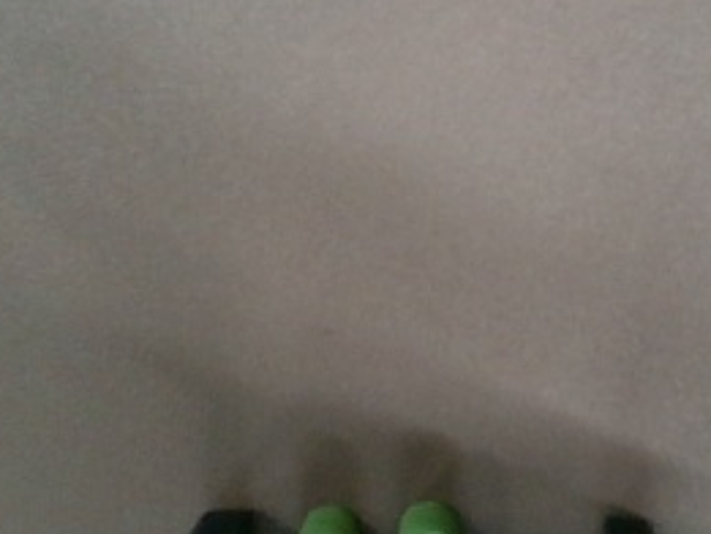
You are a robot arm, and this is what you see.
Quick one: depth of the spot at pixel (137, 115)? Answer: 147 mm
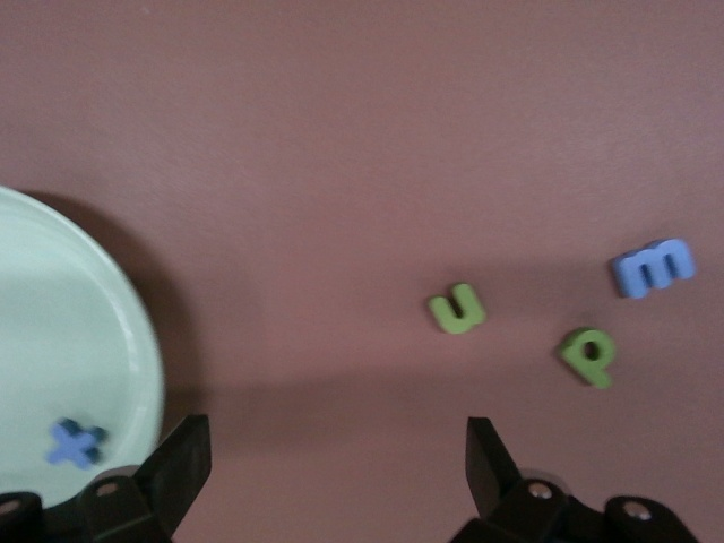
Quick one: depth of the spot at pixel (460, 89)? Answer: 230 mm
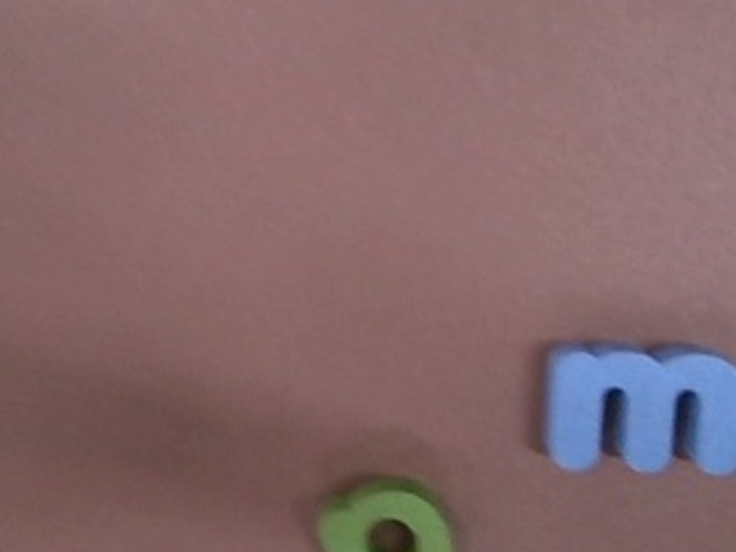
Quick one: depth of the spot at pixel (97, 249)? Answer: 207 mm
